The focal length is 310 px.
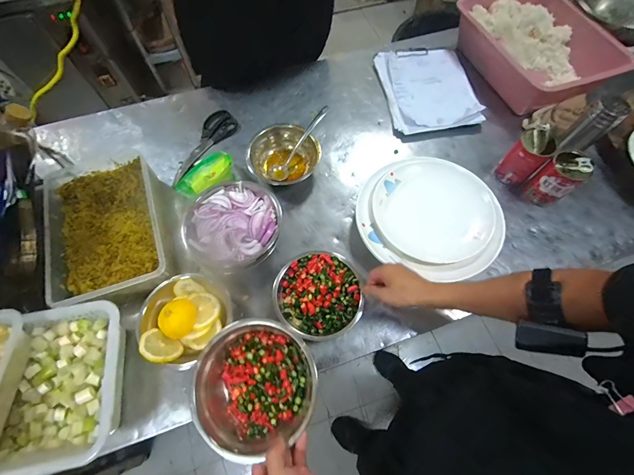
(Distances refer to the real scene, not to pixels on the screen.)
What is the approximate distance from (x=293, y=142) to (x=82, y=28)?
1141 mm

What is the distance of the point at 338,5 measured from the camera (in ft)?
7.41

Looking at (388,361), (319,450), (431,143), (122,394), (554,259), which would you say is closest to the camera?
(122,394)

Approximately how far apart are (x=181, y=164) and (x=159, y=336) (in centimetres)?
39.9

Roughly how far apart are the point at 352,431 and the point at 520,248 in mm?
876

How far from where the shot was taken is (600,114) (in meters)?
0.67

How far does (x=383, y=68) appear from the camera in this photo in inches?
33.78

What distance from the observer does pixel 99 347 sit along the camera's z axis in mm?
537

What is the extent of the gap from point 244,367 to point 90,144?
0.67 metres

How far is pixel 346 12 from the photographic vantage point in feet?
7.55

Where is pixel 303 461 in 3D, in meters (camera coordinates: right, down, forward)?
(-0.019, 0.311, 0.434)

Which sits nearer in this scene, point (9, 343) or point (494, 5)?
point (9, 343)

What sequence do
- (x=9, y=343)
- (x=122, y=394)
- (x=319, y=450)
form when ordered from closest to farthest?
(x=9, y=343), (x=122, y=394), (x=319, y=450)

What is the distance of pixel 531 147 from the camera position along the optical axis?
639 millimetres

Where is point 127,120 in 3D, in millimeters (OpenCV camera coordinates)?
(-486, -300, 802)

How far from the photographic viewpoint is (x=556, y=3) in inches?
32.71

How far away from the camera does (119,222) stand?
649 millimetres

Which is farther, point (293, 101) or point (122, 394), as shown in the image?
point (293, 101)

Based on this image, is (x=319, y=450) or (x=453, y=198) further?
(x=319, y=450)

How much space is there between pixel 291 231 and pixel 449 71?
0.63 m

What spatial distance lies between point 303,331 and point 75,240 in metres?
0.49

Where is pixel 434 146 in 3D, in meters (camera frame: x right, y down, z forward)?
(0.287, -0.224, 0.768)

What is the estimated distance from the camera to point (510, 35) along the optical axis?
32.84 inches
